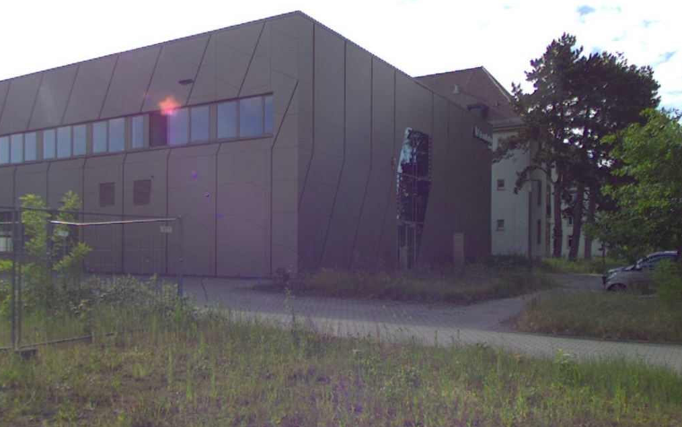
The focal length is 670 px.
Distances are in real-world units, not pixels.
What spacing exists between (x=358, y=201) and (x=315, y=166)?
161 inches

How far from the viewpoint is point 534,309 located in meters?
13.3

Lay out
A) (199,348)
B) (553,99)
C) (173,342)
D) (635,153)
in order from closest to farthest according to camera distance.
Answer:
(199,348) → (173,342) → (635,153) → (553,99)

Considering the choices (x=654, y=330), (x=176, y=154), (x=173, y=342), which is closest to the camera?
(x=173, y=342)

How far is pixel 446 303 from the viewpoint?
17.6 meters

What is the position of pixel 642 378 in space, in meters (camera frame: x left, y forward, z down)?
(-3.17, 7.58, 1.71)

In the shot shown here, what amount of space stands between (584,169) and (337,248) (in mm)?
30593

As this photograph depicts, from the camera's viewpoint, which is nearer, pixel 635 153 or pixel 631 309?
pixel 631 309

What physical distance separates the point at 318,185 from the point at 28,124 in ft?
55.0

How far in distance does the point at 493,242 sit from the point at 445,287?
31.7 m

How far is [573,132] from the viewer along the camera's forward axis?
53625 millimetres

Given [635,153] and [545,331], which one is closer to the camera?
[545,331]

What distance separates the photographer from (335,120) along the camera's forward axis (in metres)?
28.1

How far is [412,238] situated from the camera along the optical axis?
3587cm

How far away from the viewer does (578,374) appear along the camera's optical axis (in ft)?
26.5

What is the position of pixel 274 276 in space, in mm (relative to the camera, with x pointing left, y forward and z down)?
(2606, 25660, 2335)

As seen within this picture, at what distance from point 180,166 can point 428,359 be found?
2201cm

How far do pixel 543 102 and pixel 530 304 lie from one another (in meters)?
45.5

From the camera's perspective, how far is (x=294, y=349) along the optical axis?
27.5ft

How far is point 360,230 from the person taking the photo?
99.0 feet

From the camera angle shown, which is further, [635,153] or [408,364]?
[635,153]

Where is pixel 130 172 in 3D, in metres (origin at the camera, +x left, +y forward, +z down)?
(9.56, 29.47, -1.83)

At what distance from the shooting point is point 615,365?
8100 mm
